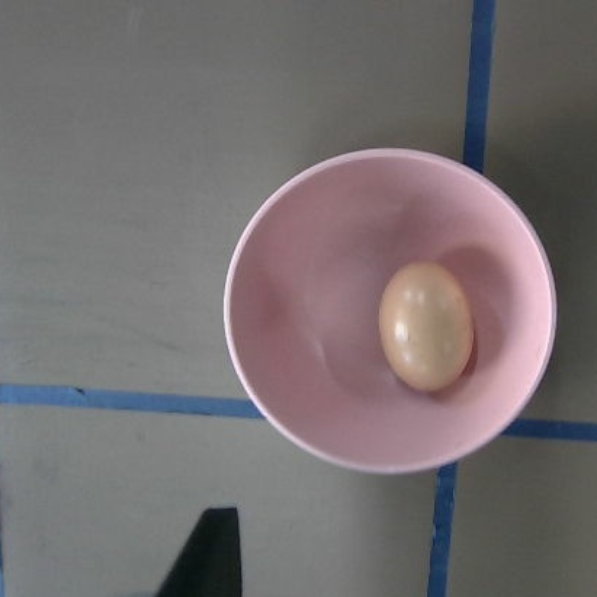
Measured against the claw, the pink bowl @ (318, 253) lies left.
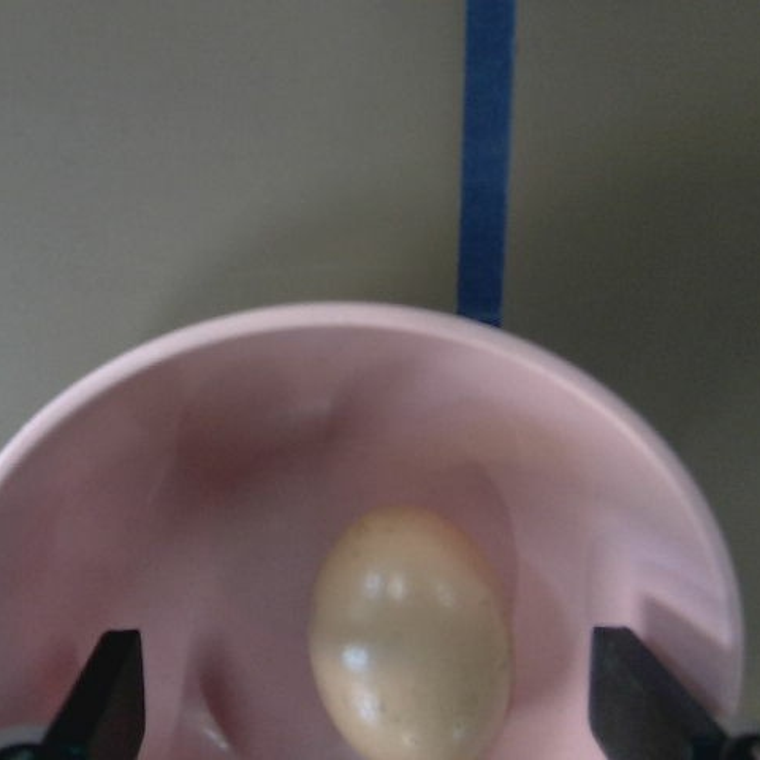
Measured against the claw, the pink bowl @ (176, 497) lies left.
